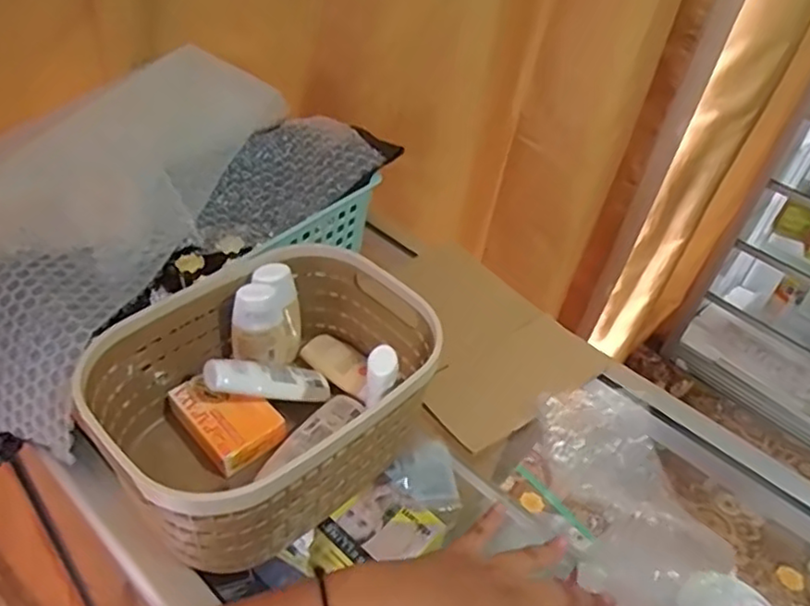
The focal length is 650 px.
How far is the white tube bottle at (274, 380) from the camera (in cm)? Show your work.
Opposite edges: (202, 373), (329, 388)
True span ≈ 9.2 cm
Span in pixels = sqrt((329 - 202)^2 + (388 - 373)^2) = 128 px
Distance = focal length * true span / span in pixels = 650 * 9.2 / 128 = 46.7 cm
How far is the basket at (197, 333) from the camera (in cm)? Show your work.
Opposite edges: (136, 506), (421, 298)
True span ≈ 24.1 cm
Span in pixels = sqrt((421 - 136)^2 + (506 - 298)^2) = 353 px
Distance = focal length * true span / span in pixels = 650 * 24.1 / 353 = 44.4 cm
